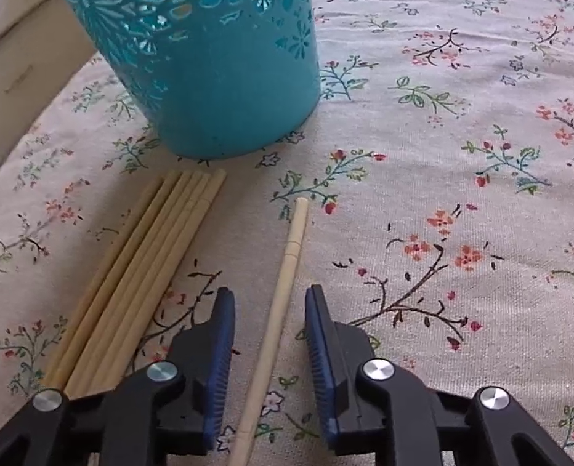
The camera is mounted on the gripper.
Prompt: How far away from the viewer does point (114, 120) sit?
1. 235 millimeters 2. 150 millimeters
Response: 1. 235 millimeters

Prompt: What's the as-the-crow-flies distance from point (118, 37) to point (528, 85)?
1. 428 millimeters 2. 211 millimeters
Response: 2. 211 millimeters

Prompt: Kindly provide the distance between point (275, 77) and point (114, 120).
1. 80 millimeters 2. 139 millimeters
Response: 2. 139 millimeters

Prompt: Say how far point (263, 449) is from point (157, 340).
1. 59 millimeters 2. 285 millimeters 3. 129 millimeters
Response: 1. 59 millimeters

